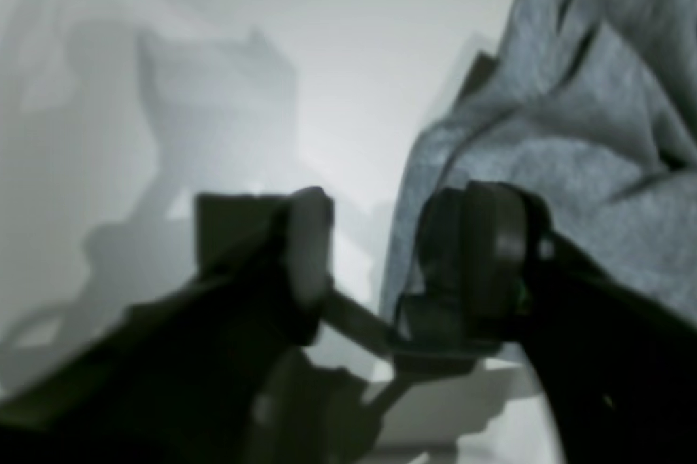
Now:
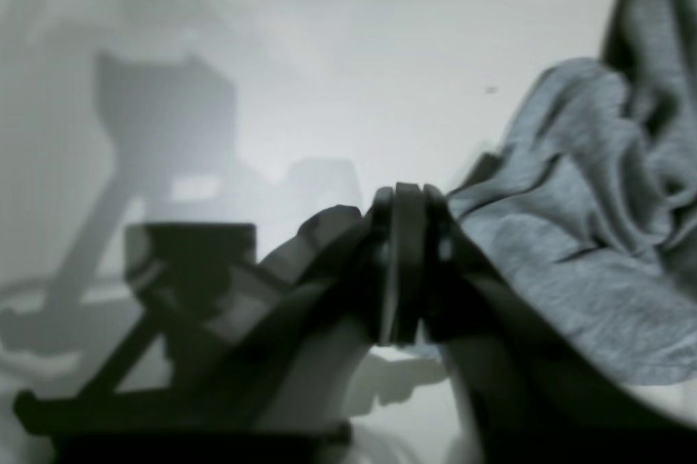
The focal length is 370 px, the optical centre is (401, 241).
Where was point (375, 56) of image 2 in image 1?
out of view
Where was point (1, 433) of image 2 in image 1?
out of view
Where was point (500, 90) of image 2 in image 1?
out of view
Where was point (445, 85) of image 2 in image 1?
out of view
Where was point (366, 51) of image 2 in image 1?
out of view
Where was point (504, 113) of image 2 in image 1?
out of view
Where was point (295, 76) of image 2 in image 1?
out of view
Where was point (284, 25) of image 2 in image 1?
out of view
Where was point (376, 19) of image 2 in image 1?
out of view
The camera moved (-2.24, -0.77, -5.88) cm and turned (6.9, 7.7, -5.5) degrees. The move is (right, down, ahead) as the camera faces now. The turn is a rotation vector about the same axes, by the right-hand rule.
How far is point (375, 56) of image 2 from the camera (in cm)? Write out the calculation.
Same point in image 1: out of view, so can't triangulate
Depth ≈ 16.2 cm
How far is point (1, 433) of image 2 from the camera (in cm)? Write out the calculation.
Same point in image 1: out of view, so can't triangulate
Depth ≈ 13.4 cm
